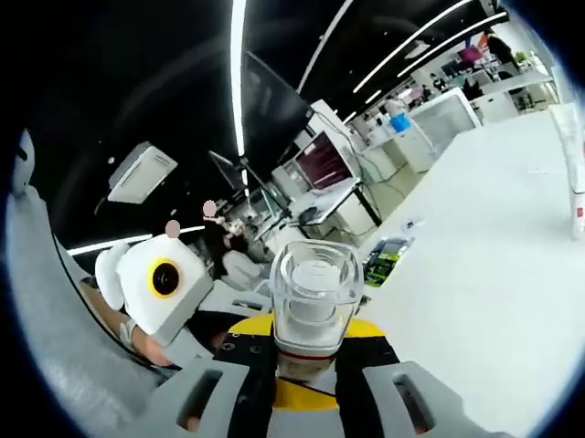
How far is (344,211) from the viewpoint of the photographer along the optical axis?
206.7 cm

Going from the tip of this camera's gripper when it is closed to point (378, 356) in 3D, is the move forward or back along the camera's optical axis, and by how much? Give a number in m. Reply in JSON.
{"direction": "back", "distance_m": 0.065}

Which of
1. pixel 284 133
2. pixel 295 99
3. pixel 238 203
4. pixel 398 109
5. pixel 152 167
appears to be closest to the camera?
pixel 295 99

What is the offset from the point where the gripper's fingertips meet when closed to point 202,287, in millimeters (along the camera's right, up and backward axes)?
(-93, 8, -6)

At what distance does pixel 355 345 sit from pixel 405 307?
259 mm

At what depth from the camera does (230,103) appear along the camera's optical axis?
7.844ft

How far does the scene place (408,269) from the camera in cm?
34.3

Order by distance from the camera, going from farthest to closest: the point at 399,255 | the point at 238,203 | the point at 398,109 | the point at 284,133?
the point at 238,203 > the point at 398,109 > the point at 284,133 > the point at 399,255

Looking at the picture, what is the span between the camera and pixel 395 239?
463mm

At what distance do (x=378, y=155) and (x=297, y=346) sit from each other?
3873 millimetres

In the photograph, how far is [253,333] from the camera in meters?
0.08

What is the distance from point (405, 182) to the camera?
279.2 cm

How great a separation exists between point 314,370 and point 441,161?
87.4 centimetres

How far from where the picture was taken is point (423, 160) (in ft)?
7.83

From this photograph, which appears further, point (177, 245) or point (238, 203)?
point (238, 203)

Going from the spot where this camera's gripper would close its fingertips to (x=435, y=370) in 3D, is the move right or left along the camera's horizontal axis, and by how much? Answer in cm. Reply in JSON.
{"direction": "right", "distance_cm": 14.7}

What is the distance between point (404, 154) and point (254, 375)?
3.28 meters

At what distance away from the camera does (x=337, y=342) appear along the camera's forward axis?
7.1 cm

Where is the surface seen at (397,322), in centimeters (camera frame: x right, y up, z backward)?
(14.7, -15.0, -25.8)

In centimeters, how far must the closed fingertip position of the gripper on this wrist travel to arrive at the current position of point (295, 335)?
6.0

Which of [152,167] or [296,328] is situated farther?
[152,167]

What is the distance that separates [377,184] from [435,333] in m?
3.90

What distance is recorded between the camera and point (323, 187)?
0.92m

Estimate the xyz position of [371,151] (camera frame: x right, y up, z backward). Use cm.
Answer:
(128.5, 149.2, -337.2)

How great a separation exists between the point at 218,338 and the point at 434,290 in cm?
30.8

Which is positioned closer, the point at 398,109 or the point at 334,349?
the point at 334,349

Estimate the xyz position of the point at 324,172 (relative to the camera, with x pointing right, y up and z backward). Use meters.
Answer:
(0.089, 0.254, -0.832)
